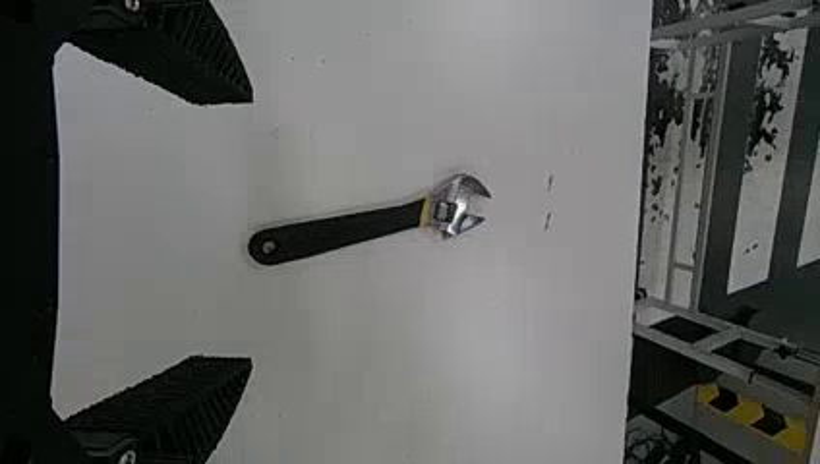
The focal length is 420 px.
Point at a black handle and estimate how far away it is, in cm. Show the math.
Position in the image: (300, 240)
Edges: (249, 251), (420, 217)
Span in the image = √((420 − 249)² + (251 − 217)²) = 174 px
Real span ≈ 12.7 cm
Distance = focal length × real span / span in the image = 420 × 12.7 / 174 = 30.7 cm
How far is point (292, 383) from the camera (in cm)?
31.6
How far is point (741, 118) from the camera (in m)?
1.854
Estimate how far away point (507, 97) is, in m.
0.357
